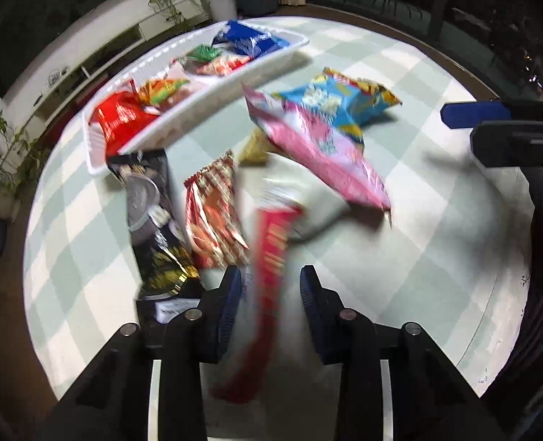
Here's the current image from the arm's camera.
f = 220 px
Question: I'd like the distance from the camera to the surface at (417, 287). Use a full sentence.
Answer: Relative to the camera, the surface at (417, 287) sits at a depth of 11.5cm.

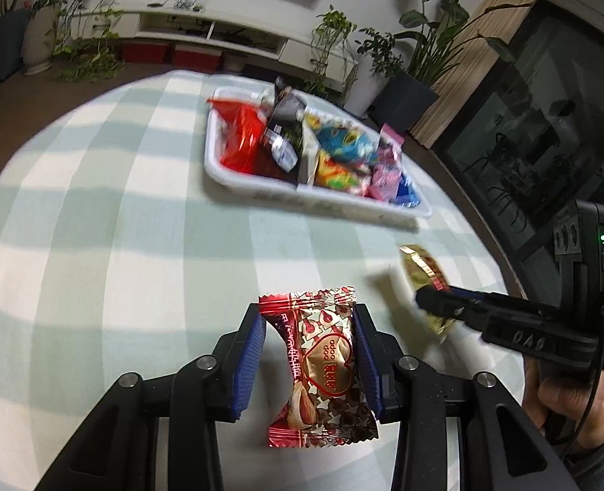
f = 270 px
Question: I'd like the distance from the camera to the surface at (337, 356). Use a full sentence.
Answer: Relative to the camera, the surface at (337, 356) sits at a depth of 10.1cm.

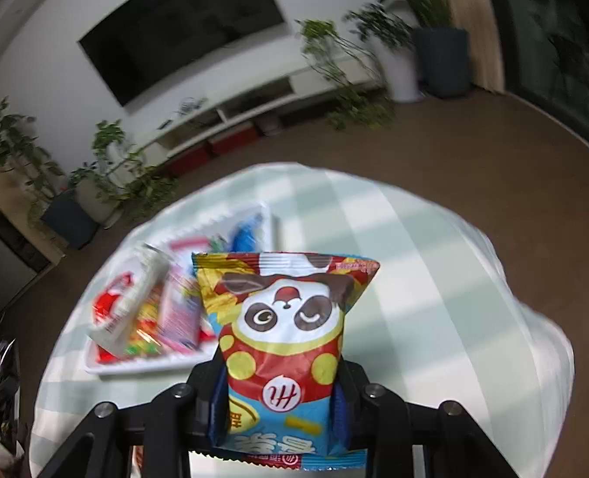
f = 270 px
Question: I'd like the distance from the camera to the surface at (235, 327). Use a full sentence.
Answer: Relative to the camera, the surface at (235, 327) sits at a depth of 8.4cm.

